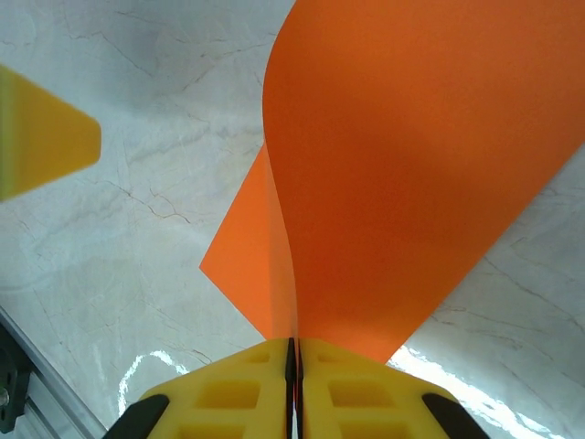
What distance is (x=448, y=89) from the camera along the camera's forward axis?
11.6cm

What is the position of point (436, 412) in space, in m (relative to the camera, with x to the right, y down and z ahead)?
(0.023, 0.030, 0.056)

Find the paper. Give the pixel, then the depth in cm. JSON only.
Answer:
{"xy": [402, 183], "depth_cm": 12.3}

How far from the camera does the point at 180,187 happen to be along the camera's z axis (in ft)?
0.61

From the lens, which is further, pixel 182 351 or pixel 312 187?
pixel 182 351

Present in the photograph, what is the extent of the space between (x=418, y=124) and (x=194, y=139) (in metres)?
0.11

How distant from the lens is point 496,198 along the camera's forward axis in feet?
0.36

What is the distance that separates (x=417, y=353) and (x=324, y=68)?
111 mm

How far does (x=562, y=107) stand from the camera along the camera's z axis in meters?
0.10

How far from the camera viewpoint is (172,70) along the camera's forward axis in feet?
0.61

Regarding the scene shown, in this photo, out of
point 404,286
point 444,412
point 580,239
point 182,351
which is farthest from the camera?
point 182,351

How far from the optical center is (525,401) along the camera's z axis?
0.11 m

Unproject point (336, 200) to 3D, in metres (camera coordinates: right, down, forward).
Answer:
(0.018, -0.008, 0.136)

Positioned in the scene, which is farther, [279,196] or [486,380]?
[279,196]

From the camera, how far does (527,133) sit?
106mm

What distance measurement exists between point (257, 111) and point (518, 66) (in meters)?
0.10

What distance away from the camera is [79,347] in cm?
24.3

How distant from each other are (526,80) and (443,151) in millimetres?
30
